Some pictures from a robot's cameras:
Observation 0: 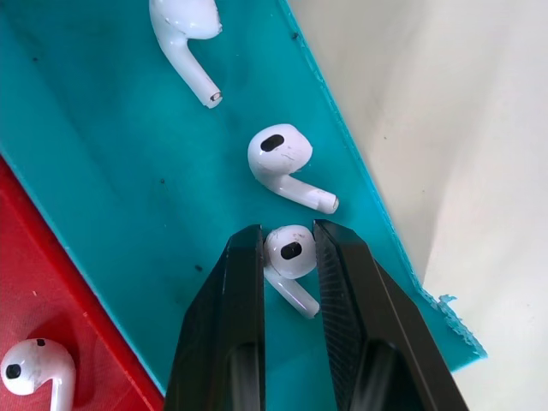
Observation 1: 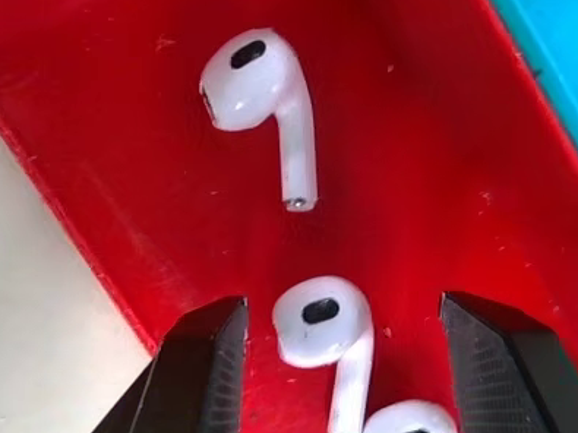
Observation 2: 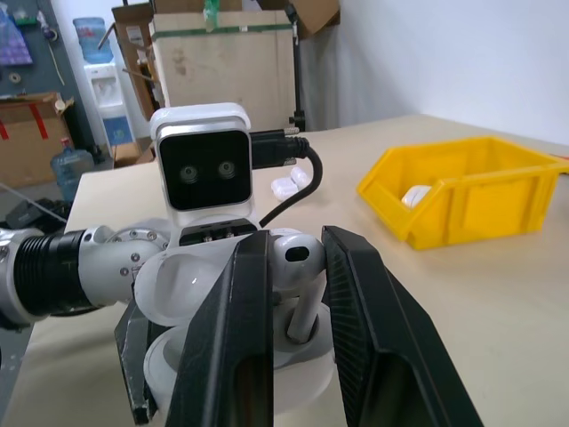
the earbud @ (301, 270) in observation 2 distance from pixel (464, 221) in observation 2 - 303 mm
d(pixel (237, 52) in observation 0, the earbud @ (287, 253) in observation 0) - 60 mm
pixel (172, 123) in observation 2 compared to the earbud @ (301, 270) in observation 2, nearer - the earbud @ (301, 270) in observation 2
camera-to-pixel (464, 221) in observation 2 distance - 341 mm
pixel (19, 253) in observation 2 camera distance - 220 mm
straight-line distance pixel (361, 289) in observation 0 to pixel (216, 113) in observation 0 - 66 mm
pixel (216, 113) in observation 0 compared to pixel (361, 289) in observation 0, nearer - pixel (361, 289) in observation 0
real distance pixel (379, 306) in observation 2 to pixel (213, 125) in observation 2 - 109 mm
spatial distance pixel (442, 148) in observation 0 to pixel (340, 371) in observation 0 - 80 mm
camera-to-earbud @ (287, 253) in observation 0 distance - 94 mm
